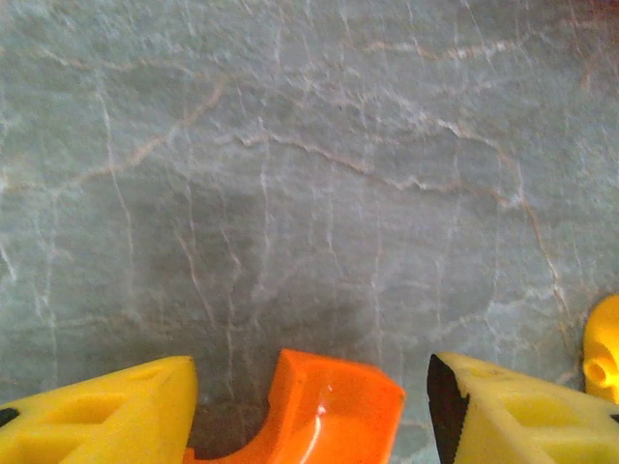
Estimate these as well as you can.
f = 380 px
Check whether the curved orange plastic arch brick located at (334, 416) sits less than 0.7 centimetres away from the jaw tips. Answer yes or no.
No.
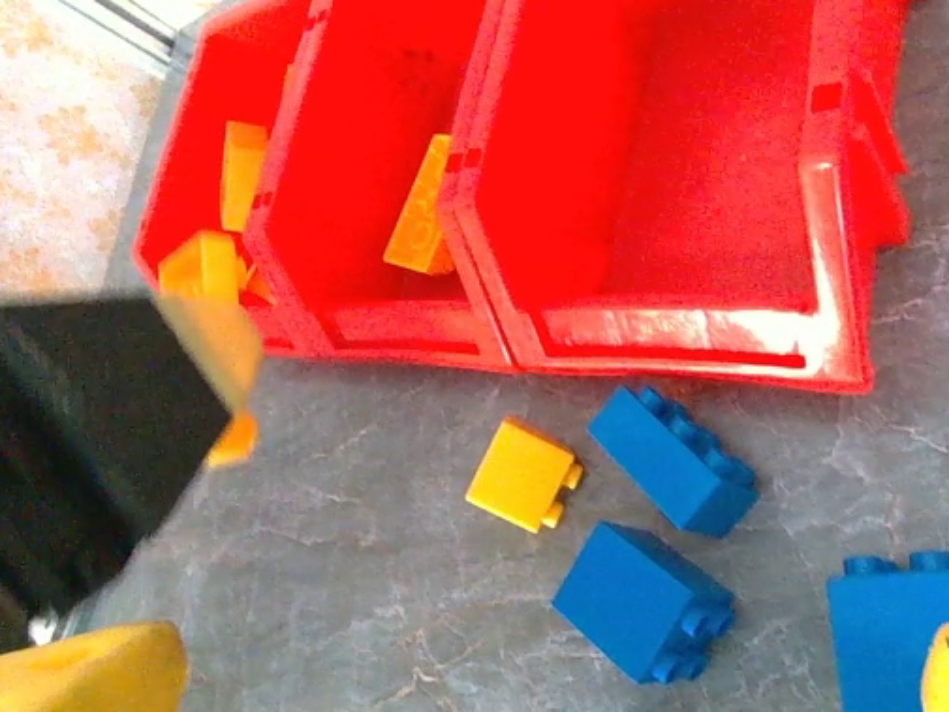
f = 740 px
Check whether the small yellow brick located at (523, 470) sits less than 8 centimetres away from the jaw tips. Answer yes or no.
No.
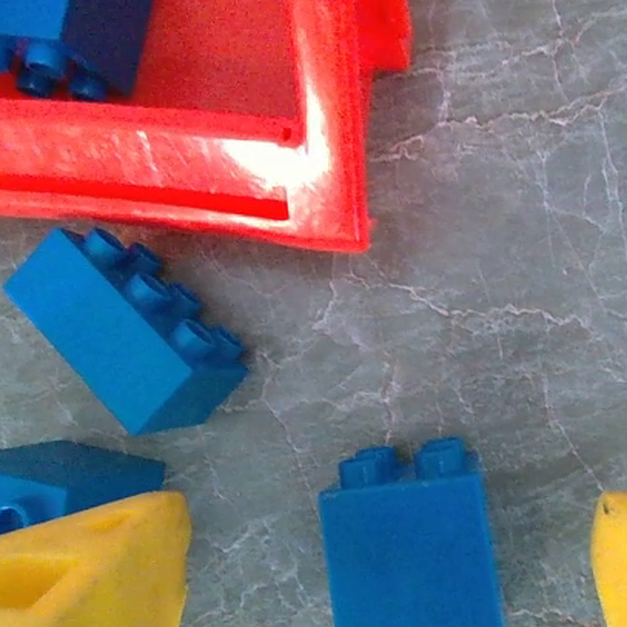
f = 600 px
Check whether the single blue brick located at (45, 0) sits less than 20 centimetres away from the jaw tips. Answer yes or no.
Yes.
